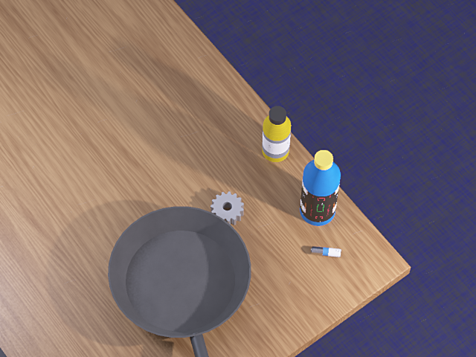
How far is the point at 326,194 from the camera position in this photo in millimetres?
2435

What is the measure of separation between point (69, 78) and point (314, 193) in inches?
21.23

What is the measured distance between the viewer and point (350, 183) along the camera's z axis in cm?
361.8

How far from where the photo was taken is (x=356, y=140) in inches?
144.60

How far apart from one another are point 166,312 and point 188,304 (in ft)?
0.126

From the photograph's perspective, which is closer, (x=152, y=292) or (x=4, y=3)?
(x=152, y=292)

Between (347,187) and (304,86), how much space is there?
0.306 metres

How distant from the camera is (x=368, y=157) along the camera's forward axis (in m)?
3.652

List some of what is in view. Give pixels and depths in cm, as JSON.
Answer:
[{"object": "battery", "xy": [326, 251], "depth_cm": 250.5}, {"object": "gear", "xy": [227, 203], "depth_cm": 254.3}]

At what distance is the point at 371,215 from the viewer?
3579mm

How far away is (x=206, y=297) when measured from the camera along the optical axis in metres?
2.476

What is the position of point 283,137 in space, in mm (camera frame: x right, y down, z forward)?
(79, -71, 2522)

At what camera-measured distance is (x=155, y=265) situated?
2503 millimetres

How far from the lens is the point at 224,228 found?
2.500 meters

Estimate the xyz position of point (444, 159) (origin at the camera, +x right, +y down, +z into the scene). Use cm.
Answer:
(51.4, -4.7, 365.0)

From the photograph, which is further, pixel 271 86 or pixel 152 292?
pixel 271 86

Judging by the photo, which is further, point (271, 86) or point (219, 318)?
point (271, 86)

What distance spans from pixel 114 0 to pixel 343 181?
3.460 ft
